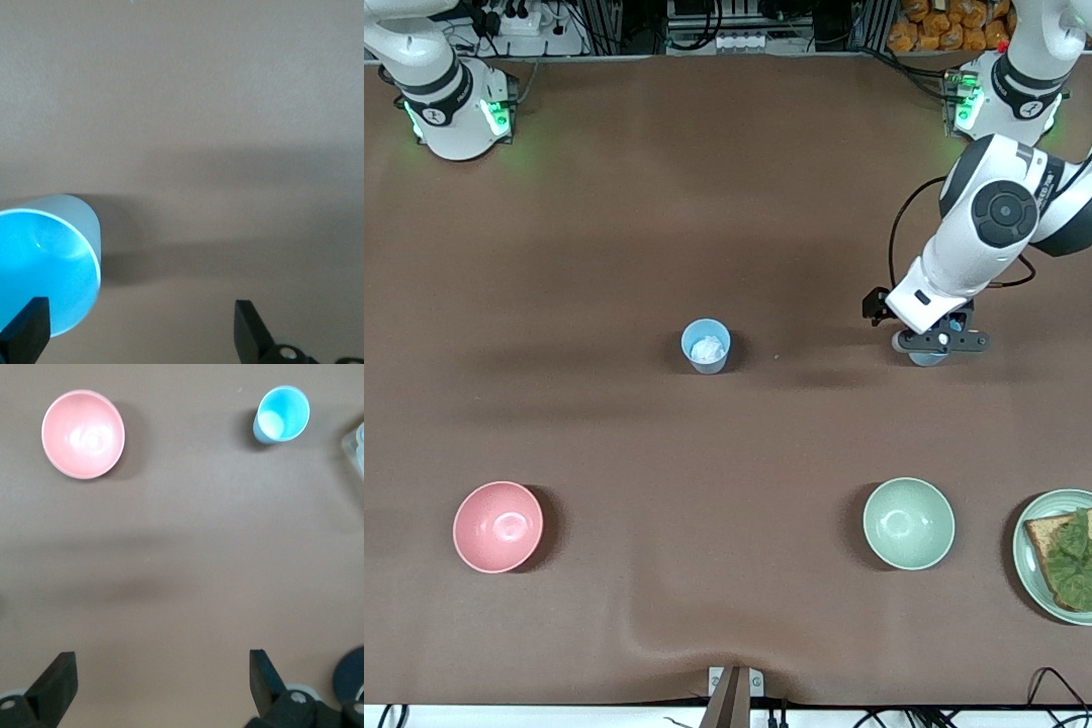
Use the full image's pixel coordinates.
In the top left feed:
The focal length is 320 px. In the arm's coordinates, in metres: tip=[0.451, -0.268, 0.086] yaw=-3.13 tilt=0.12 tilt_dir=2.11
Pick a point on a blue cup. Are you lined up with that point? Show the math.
Blue cup: pixel (27, 270)
Spot straight below the gripper: (142, 253)
Gap right in the image ~ -0.078 m
Gap up in the image ~ 0.005 m, ignoring height (the point only appears below the landing spot because of the viewpoint)
Image right, in the arm's axes = (cos(yaw), sin(yaw)) = (cos(-3.13), sin(-3.13)) = (-1.000, -0.012)
Image up, in the arm's axes = (-sin(yaw), cos(yaw)) = (0.012, -1.000)
Move = gap right * image right + gap up * image up = -0.078 * (-1.000, -0.012) + 0.005 * (0.012, -1.000) = (0.078, -0.004) m
Goal = tip + move = (0.451, -0.268) + (0.078, -0.004) = (0.529, -0.272) m
Distance to move = sqrt(0.078**2 + (-0.004)**2) = 0.078 m
Lined up (within 0.02 m)? 0.078 >= 0.02, so no
